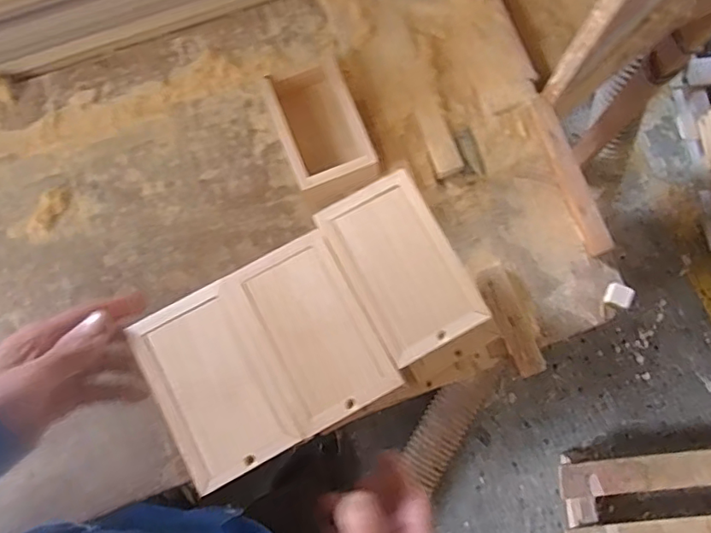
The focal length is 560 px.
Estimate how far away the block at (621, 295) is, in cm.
54.7
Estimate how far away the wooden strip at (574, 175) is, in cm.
56.5
